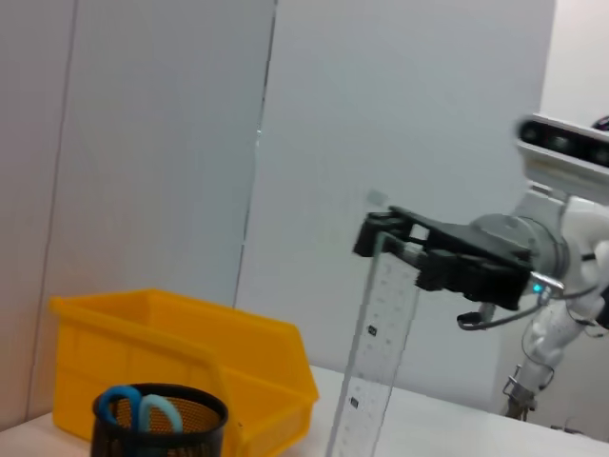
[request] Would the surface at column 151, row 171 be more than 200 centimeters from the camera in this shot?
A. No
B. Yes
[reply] A. No
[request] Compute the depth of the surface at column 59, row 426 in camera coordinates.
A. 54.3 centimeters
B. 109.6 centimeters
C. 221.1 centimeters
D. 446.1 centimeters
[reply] A. 54.3 centimeters
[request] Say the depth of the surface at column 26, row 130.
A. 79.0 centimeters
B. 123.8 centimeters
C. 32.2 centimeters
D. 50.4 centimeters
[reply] D. 50.4 centimeters
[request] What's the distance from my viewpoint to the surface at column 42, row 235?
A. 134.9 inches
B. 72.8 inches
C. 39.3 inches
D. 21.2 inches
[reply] D. 21.2 inches
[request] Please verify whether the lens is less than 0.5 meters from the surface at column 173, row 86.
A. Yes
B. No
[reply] B. No
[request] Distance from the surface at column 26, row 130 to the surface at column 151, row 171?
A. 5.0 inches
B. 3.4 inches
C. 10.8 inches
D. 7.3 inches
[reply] D. 7.3 inches
